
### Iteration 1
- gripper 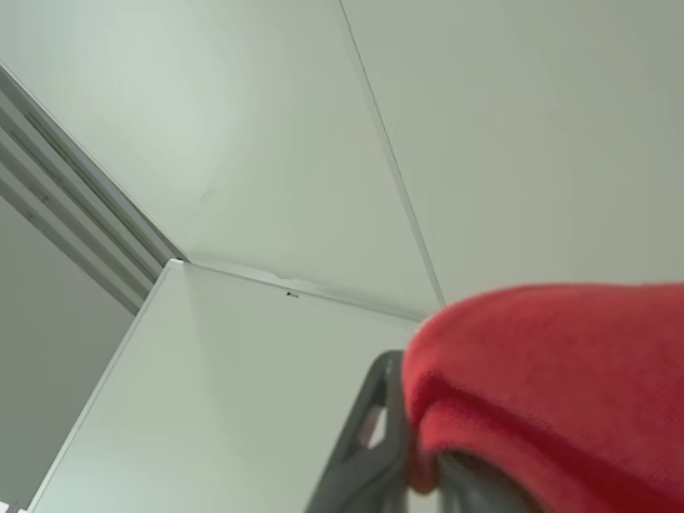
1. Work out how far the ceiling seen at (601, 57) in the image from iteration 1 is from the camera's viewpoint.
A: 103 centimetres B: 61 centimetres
B
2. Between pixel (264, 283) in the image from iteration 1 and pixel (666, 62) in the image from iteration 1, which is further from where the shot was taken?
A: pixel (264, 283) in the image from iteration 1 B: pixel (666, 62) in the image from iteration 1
A

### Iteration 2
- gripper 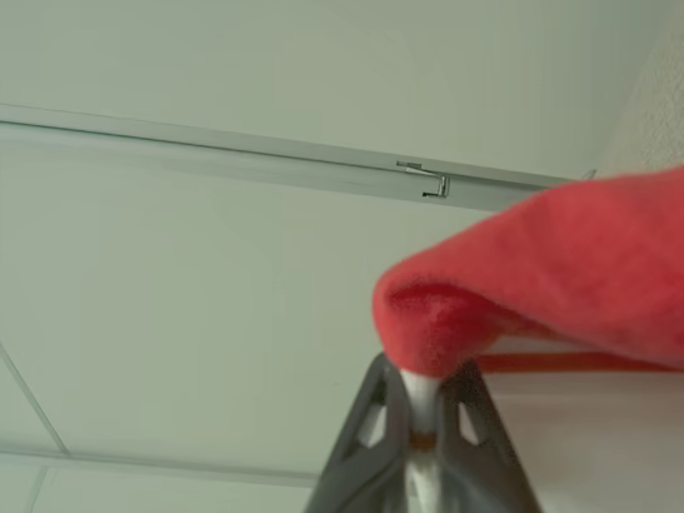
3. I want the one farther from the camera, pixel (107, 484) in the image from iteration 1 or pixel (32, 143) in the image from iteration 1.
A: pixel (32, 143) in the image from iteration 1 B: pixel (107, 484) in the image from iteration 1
A
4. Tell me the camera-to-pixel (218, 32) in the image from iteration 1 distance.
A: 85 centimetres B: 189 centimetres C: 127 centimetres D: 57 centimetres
A
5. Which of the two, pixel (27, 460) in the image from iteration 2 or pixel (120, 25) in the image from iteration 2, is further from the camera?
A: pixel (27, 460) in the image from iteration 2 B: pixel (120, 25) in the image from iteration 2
A
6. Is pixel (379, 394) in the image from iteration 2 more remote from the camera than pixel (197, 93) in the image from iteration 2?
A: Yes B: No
B
